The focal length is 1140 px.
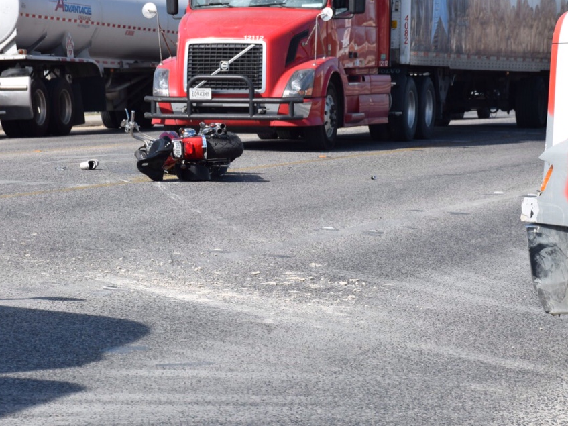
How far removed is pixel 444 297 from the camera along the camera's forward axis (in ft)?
22.1

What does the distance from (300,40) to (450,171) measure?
13.7 ft

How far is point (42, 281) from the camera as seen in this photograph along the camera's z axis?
6.94 m

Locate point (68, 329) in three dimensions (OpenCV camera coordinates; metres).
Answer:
(-1.08, 0.58, 5.66)

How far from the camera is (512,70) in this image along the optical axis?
1051 inches

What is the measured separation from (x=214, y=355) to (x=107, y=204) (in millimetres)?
5815

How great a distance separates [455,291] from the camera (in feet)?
22.7

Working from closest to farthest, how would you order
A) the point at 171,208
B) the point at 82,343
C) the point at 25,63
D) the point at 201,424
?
the point at 201,424
the point at 82,343
the point at 171,208
the point at 25,63

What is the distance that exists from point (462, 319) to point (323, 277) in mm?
1380

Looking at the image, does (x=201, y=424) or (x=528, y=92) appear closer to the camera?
(x=201, y=424)

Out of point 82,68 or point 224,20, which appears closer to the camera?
point 224,20

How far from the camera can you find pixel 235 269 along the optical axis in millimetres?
7483

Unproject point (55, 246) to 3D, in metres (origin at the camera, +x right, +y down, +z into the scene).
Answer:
(-1.66, 0.24, 8.29)

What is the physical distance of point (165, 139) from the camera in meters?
12.6

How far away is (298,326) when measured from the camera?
584cm

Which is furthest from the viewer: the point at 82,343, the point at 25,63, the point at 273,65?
the point at 25,63

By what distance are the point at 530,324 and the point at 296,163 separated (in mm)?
9767

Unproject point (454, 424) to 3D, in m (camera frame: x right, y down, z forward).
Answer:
(0.62, 0.77, 4.17)

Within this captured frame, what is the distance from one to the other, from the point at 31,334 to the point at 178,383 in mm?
1172

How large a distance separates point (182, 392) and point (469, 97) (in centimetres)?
2356

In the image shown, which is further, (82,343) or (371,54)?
(371,54)

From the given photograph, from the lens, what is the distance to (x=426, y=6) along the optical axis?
21.6 metres

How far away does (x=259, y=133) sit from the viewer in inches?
787
